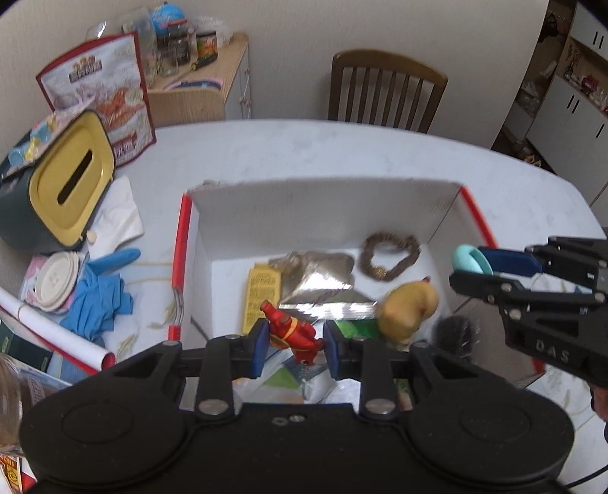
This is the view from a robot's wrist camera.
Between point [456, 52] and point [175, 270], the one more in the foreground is point [175, 270].
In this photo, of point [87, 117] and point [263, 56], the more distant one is point [263, 56].
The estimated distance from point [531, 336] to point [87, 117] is 0.495 meters.
